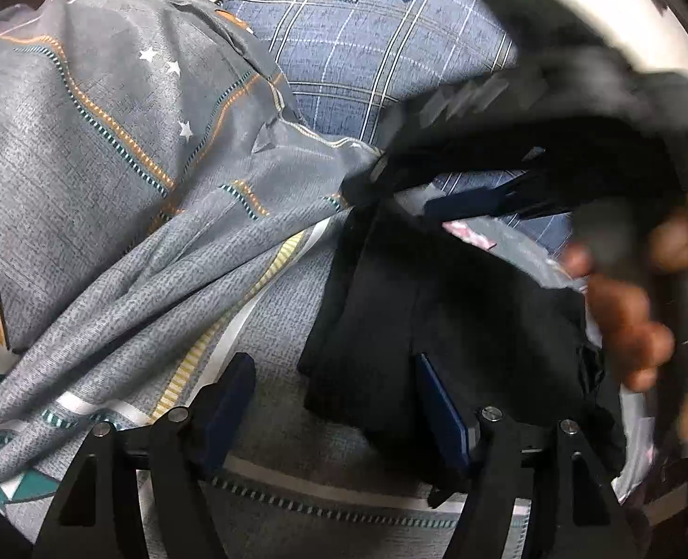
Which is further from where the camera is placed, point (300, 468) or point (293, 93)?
point (293, 93)

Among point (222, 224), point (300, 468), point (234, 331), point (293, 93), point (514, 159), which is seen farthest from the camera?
point (293, 93)

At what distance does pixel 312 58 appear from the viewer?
0.978ft

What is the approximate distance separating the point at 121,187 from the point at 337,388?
0.141m

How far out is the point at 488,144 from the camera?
6.3 centimetres

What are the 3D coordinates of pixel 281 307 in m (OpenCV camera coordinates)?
(-0.030, 0.014, 0.138)

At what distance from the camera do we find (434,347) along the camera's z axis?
131 mm

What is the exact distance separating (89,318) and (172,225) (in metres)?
0.068

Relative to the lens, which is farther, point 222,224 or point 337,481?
point 222,224

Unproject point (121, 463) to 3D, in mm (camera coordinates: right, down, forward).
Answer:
(-63, 53, 51)

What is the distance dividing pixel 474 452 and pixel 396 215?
0.423 feet

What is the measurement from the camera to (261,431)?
0.325 feet

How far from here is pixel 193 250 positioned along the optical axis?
0.121 m

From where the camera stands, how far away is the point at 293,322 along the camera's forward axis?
137mm

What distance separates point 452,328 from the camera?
0.463 feet

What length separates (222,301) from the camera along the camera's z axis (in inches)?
4.20

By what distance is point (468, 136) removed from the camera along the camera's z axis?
0.062 metres

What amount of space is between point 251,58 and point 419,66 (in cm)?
22.2

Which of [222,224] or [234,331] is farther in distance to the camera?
[222,224]

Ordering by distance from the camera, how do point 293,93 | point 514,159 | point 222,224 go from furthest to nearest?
point 293,93
point 222,224
point 514,159

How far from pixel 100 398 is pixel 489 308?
0.628ft

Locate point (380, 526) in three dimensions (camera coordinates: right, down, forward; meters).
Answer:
(0.016, 0.103, 0.087)

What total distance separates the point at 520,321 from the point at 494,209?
7.1cm
